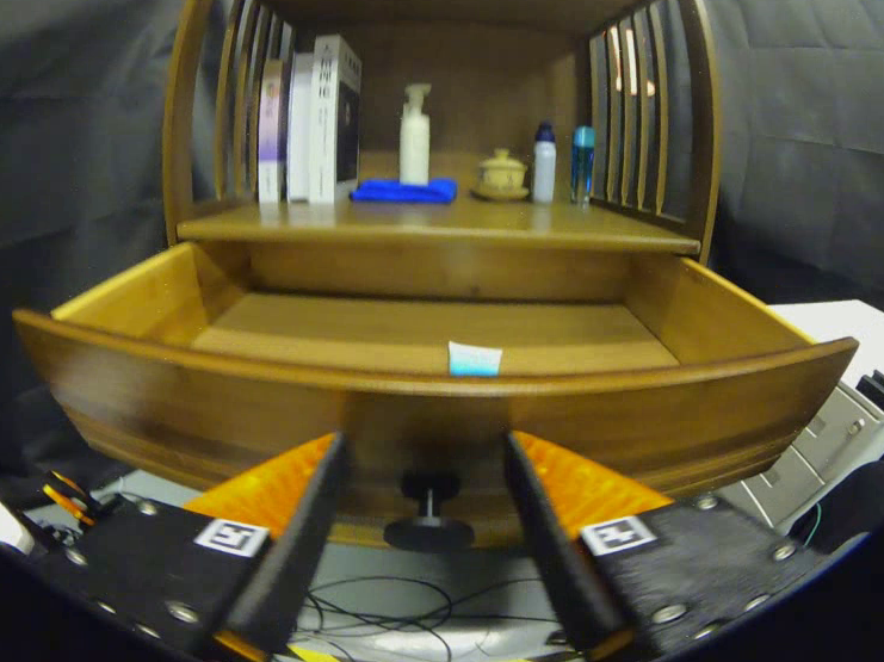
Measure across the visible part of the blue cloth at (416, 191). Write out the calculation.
Actual size ≈ 14.2 cm
Edges: (354, 191), (457, 191)
Apparent size = 457 − 354 = 103 px
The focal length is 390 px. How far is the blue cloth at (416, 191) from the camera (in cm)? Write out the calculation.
Depth = focal length × actual size ÷ apparent size = 390 × 14.2 ÷ 103 = 53.8 cm
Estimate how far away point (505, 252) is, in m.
0.447
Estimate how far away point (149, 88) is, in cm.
70.8
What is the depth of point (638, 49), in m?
0.387
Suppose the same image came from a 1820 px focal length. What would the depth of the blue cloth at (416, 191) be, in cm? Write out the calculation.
Depth = focal length × actual size ÷ apparent size = 1820 × 14.2 ÷ 103 = 250.9 cm
